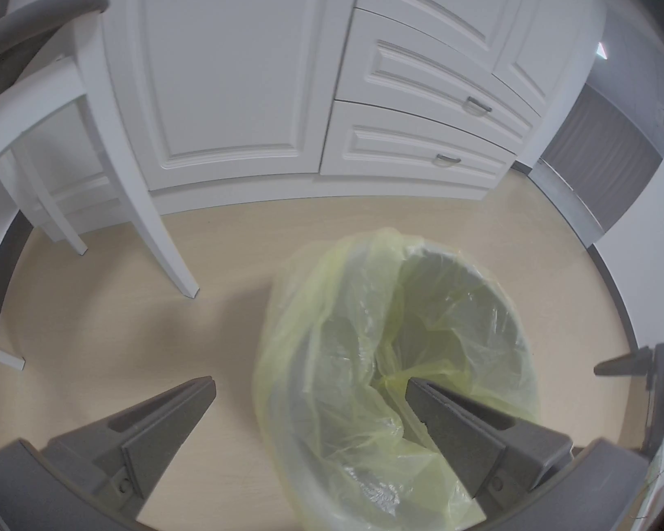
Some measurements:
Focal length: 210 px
Operator: Please tell me the depth of the point at (314, 208) as seen from the camera. In centimeters, please. Format: JSON
Robot: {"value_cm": 55.2}
Operator: Looking at this photo, what's the depth of the point at (279, 143), in centimeters? Format: JSON
Robot: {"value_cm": 40.6}
Operator: I want to know how far the point at (337, 282) is from the camera. In centimeters, please. Format: JSON
Robot: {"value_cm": 14.3}
Operator: Given the point at (167, 304) and the point at (233, 392), return the one closer to the camera. Format: JSON
Robot: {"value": "point at (233, 392)"}
Operator: How far back from the lens is the point at (461, 307), in centimeters? Format: JSON
Robot: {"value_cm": 19.8}
Operator: Give the depth of the point at (491, 212) relative to the camera. In centimeters, please. Format: JSON
Robot: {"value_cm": 82.6}
